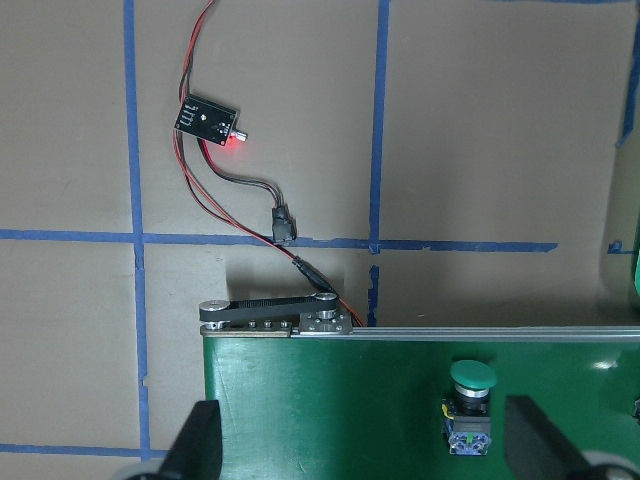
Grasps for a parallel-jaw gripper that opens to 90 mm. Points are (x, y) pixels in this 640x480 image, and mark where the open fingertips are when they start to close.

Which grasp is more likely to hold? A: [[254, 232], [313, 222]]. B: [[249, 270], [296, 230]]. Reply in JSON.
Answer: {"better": "A", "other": "blocked"}

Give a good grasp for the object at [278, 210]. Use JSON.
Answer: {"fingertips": [[262, 227], [304, 221]]}

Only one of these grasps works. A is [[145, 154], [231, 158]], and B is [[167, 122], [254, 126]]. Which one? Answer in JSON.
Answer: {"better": "B", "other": "misses"}

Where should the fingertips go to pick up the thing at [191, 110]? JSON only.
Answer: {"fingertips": [[204, 151], [222, 94]]}

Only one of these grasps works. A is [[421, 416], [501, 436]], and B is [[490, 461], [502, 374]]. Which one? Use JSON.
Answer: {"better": "A", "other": "slips"}

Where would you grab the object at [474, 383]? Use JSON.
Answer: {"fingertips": [[430, 401], [496, 414]]}

